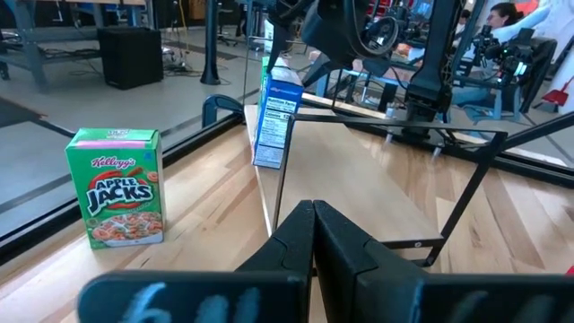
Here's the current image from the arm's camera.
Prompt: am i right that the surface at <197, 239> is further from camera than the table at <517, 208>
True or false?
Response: False.

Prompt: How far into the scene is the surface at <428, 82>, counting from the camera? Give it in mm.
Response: About 579mm.

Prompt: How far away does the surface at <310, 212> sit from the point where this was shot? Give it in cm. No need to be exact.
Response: About 9cm.

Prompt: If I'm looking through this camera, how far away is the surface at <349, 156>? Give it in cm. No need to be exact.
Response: About 48cm.

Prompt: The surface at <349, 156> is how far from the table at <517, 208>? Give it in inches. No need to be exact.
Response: About 12in.

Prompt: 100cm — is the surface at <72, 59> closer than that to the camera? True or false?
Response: False.

